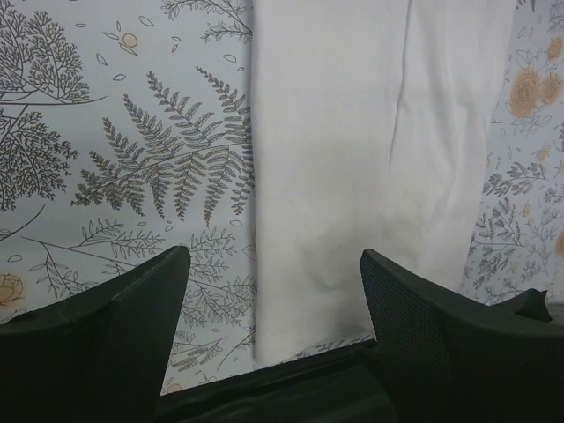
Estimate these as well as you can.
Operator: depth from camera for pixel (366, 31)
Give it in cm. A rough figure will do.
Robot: 25 cm
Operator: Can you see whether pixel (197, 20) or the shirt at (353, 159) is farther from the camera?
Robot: the shirt at (353, 159)
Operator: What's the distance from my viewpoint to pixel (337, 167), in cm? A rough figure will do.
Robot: 27 cm
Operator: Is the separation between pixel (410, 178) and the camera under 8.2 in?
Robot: no
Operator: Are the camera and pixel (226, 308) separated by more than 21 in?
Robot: no
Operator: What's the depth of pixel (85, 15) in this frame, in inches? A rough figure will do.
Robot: 7 in
